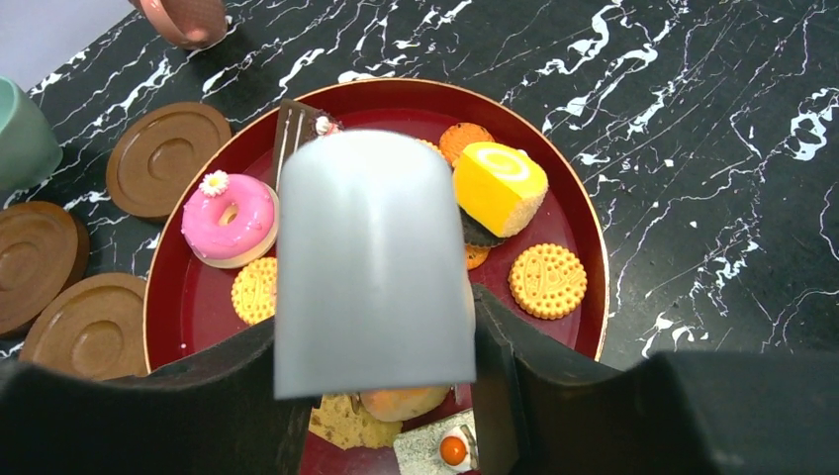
Query: If a box is put right beside the biscuit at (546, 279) on its right-hand side in the picture, is it horizontally closer to the teal cup than the biscuit is?
Result: no
Query: From the camera's perspective, if the gripper moves sideways to knock the teal cup aside, is the gripper side closest to the teal cup its left or right?
Result: left
Query: To make the centring error on the biscuit worse, should the camera be rotated left or right?
Result: left
